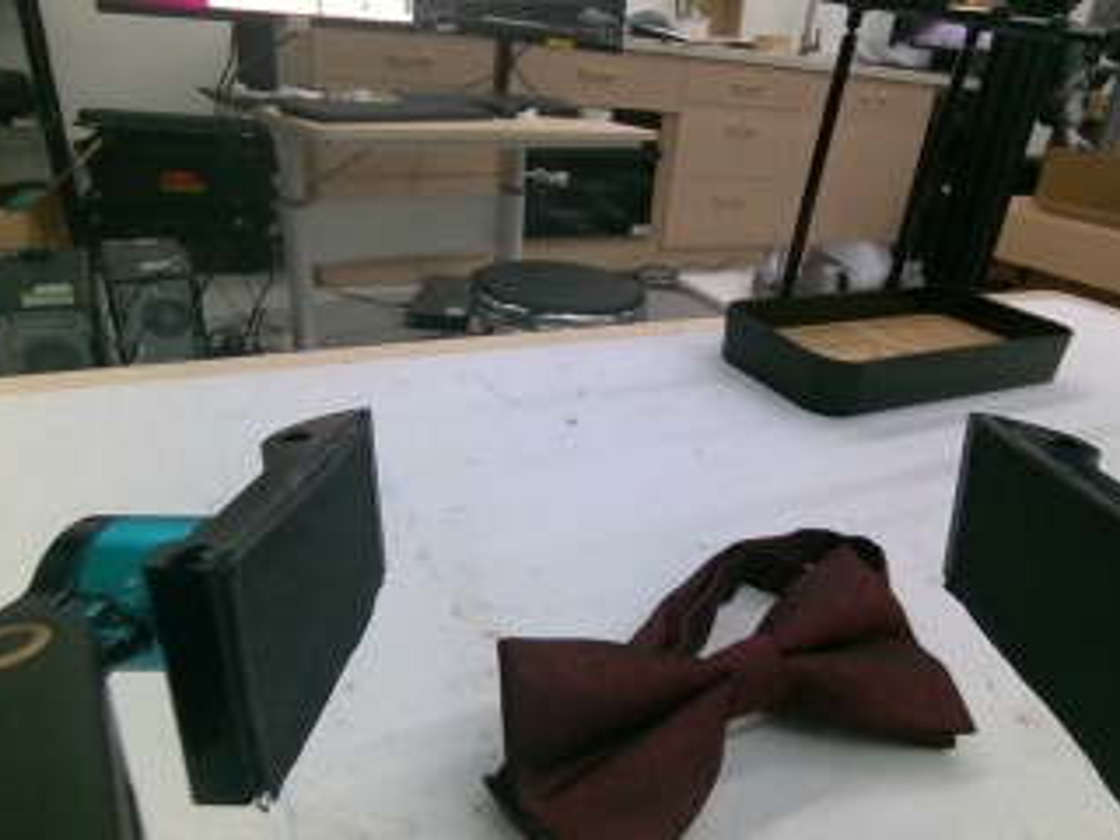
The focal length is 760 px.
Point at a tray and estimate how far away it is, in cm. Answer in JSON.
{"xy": [883, 362], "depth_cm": 37.3}
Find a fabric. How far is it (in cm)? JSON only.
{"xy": [621, 708], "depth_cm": 17.0}
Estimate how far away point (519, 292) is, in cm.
126.9
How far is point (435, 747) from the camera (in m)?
0.18
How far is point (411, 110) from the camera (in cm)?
143.1
